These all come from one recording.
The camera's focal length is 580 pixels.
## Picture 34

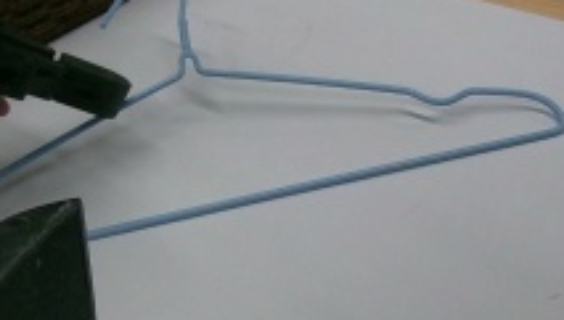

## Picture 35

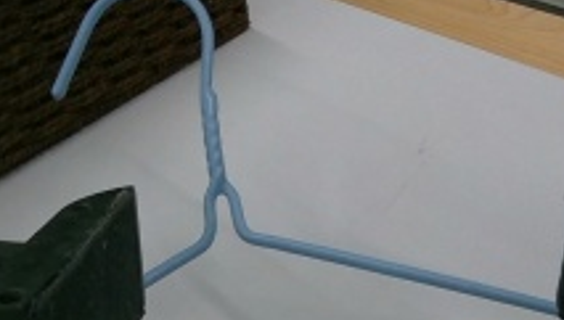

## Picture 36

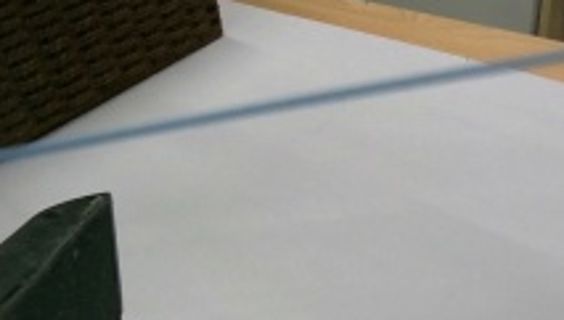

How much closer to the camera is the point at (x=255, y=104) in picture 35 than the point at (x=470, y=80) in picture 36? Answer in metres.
0.075 metres
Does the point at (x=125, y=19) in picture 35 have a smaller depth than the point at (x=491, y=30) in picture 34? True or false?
true
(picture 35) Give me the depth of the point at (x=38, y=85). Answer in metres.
0.318 metres
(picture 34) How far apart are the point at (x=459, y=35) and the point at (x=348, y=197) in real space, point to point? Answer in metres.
0.173 metres
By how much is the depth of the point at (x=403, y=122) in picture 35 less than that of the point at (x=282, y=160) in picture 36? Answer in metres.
0.068 metres
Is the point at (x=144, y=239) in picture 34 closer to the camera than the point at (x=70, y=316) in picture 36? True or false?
false
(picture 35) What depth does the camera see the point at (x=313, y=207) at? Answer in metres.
0.275 metres
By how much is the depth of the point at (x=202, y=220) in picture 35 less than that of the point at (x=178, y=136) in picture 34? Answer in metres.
0.071 metres
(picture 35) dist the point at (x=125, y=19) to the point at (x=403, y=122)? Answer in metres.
0.169 metres
